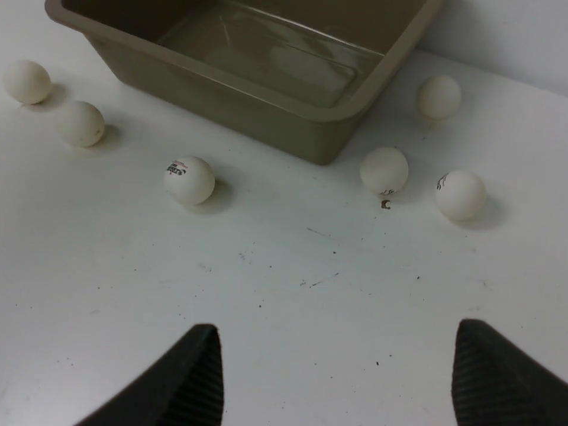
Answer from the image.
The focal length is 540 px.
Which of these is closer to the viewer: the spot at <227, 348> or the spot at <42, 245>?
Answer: the spot at <227, 348>
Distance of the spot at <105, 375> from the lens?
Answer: roughly 372 mm
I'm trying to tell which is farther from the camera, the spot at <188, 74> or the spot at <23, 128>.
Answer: the spot at <23, 128>
